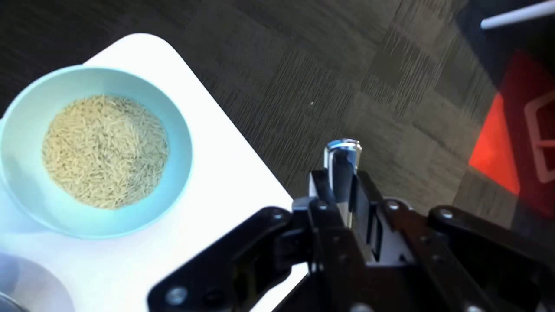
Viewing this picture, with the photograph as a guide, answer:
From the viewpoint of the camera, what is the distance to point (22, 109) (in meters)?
0.258

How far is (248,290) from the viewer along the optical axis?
0.102 meters

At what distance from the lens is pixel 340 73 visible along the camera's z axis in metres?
1.183

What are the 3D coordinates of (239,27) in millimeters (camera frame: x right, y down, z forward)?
(-135, -427, 1048)

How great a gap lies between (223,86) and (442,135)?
95.7 cm

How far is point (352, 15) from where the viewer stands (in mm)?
1194

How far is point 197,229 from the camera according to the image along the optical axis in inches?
14.34

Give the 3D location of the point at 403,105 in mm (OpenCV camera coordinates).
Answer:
(497, -211, 1289)

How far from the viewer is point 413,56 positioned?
129.9 cm

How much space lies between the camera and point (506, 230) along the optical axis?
11.0cm

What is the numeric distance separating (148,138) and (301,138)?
32.96 inches

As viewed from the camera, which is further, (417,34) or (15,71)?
(417,34)

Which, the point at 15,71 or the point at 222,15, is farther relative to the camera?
the point at 222,15

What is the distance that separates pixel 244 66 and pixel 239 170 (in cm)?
75.1

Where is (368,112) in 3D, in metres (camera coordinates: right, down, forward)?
(0.341, -0.172, 1.232)

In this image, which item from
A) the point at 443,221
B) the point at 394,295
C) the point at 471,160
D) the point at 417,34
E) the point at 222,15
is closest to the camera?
the point at 394,295

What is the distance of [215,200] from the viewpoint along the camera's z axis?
0.370m

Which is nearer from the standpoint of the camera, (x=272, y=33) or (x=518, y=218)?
(x=272, y=33)

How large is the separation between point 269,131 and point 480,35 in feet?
3.538

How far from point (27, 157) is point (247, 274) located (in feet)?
0.889

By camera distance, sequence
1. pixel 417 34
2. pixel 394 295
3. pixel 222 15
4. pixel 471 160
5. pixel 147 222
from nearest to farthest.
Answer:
pixel 394 295 < pixel 147 222 < pixel 222 15 < pixel 417 34 < pixel 471 160

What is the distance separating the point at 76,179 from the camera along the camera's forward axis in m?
0.303

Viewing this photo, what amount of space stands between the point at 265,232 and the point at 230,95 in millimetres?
972
